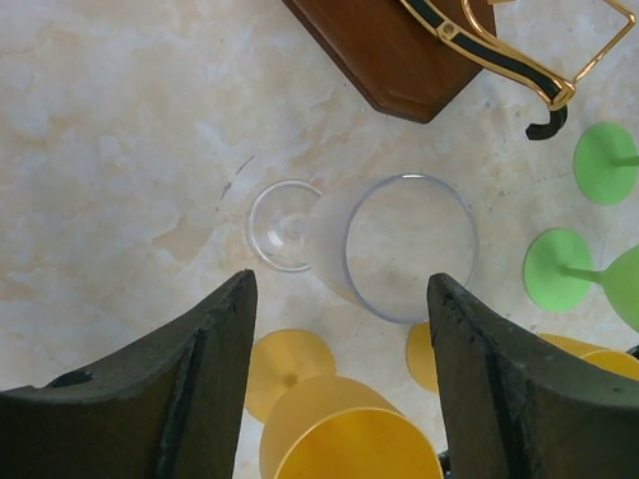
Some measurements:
How far is point (x=482, y=408) located from point (x=582, y=205) (inches)? Answer: Around 16.3 inches.
For point (x=463, y=103) and point (x=482, y=408), how much farther from the camera is the first (inches)? Answer: Around 12.4 inches.
Could you tell me how far apart point (x=463, y=103) and point (x=635, y=168) really are (inches)? Answer: Around 7.5 inches.
Point (x=635, y=168) — depth (inches)? Answer: Around 17.9 inches.
Straight-line distance, point (x=347, y=153) to point (x=549, y=307) (inches)? Answer: Around 9.0 inches.
camera to point (x=556, y=66) distance pls
I need it in inches. Answer: Around 16.8 inches.
From where this photo was taken, how far away is point (x=347, y=153) (inches)? Answer: Around 15.1 inches.
How far away from the viewer does point (x=582, y=205) sit (inches)? Answer: Around 17.4 inches.
